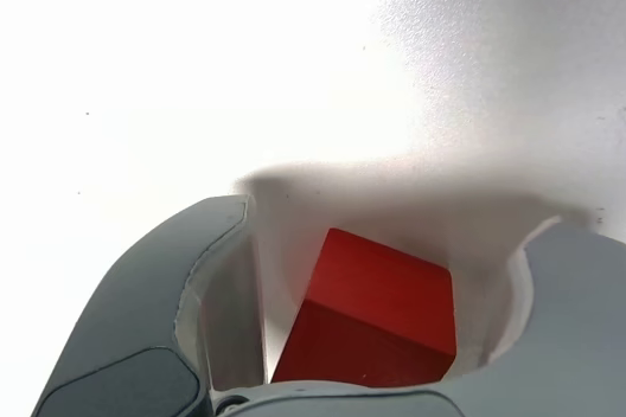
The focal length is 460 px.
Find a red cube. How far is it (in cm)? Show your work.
Position in the image: (374, 325)
Endpoints: (303, 303), (453, 359)
Span in pixels = √((453 − 303)² + (359 − 303)²) = 160 px
Physical span ≈ 4.0 cm
Depth = focal length × physical span ÷ span in pixels = 460 × 4.0 ÷ 160 = 11.5 cm
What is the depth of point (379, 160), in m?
0.134
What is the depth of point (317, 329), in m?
0.121
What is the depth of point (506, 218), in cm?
13.1
